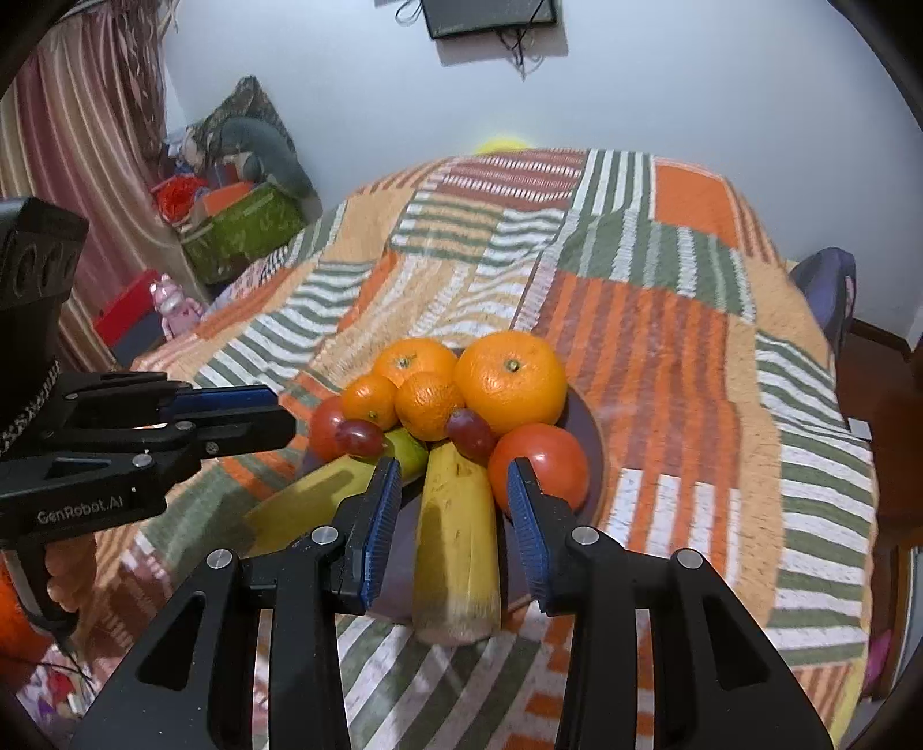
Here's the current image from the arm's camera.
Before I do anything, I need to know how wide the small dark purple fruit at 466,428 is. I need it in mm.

~19 millimetres.

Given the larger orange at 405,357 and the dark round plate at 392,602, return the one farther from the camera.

The larger orange.

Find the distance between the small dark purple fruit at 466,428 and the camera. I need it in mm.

~167 millimetres.

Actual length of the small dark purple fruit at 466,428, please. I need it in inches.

~1 inch.

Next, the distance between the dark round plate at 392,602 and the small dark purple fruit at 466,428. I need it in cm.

~10 centimetres.

